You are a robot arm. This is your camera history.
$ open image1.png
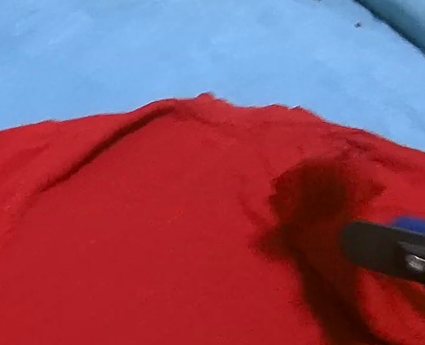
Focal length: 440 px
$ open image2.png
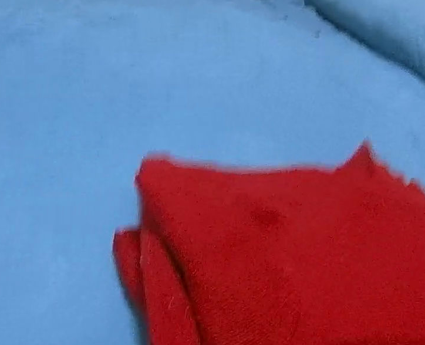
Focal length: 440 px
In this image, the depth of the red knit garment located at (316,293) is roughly 0.18m.
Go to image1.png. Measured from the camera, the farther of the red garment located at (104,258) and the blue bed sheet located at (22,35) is the blue bed sheet.
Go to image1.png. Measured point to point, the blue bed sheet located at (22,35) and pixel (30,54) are 0.05m apart.
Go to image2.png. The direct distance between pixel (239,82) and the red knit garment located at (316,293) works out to 0.35m.
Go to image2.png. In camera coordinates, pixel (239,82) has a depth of 0.49m.
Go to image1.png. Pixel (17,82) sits 0.31m from the camera.
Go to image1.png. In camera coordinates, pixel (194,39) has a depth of 0.46m.
